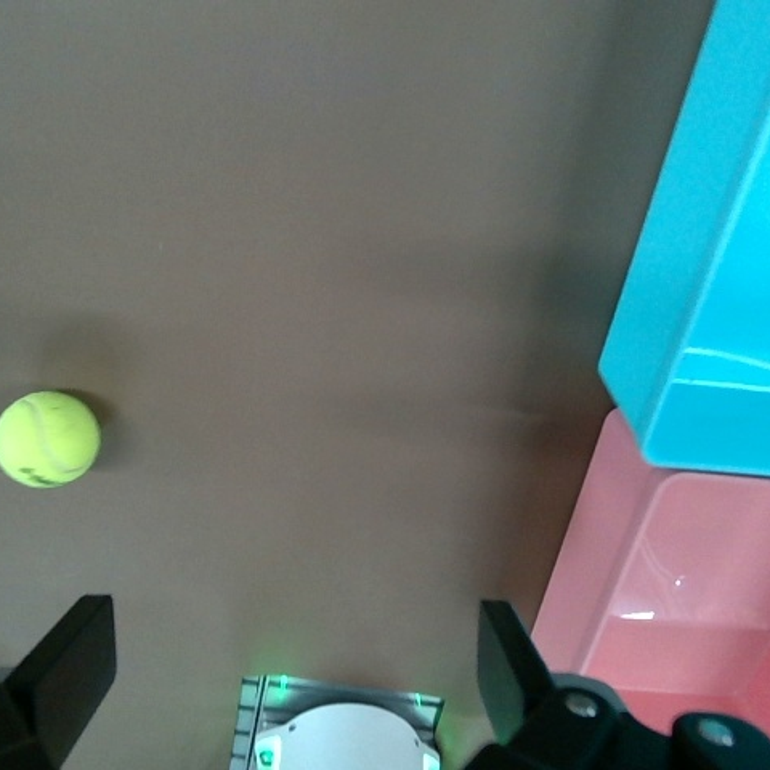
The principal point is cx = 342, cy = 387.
> Estimate the tennis ball's position minus the fingertip point, component-wise along the camera axes x forward, y left, z up, in centimetres.
(23.3, 17.9, 3.1)
